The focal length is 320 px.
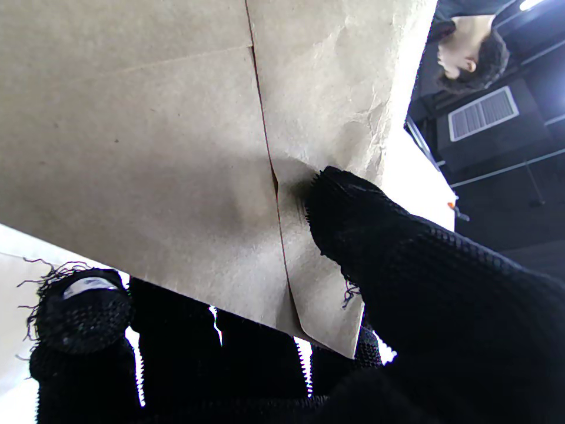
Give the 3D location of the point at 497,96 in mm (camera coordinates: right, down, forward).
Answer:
(2188, -1181, 3412)

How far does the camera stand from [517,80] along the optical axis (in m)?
3.432

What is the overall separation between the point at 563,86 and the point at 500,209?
4.935 feet

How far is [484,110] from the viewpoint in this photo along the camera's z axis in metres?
3.389

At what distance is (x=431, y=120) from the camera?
11.583 ft

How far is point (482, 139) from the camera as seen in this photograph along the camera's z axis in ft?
10.829

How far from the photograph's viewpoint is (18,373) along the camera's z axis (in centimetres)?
32.3

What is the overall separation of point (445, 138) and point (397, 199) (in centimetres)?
290.3

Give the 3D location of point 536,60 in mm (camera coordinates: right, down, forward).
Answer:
(2629, -1574, 3476)

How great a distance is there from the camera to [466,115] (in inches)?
135.06

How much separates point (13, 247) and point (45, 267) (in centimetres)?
3.9

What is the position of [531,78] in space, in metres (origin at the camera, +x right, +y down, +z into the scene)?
(2.539, -1.369, 3.423)

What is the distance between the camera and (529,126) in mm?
3230

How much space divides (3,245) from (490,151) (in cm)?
377.4

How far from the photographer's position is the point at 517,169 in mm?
3101

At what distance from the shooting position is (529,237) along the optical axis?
2660 millimetres
